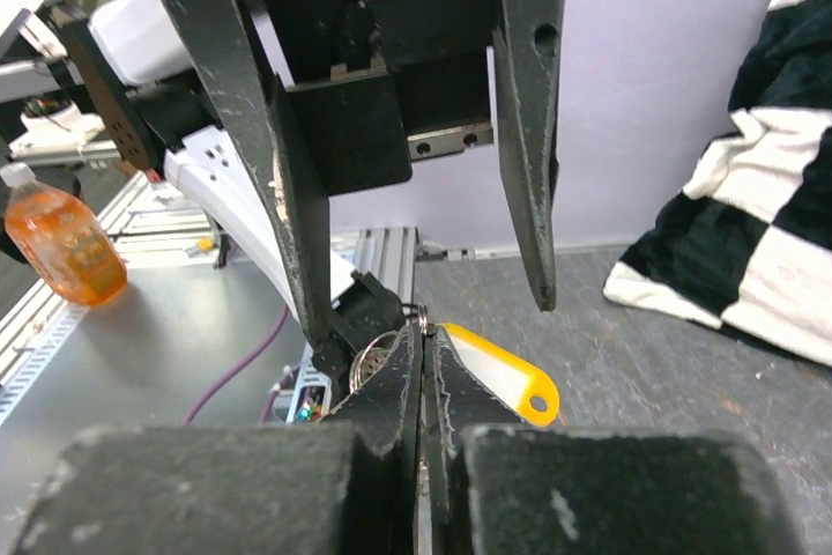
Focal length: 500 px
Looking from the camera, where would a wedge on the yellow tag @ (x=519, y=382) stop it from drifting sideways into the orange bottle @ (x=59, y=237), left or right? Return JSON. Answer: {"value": "left"}
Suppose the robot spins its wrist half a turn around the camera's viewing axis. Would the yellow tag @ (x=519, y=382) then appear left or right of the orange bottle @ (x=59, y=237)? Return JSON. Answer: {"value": "left"}
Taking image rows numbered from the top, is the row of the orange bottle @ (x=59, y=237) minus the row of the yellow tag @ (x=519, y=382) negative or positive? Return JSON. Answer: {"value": "negative"}
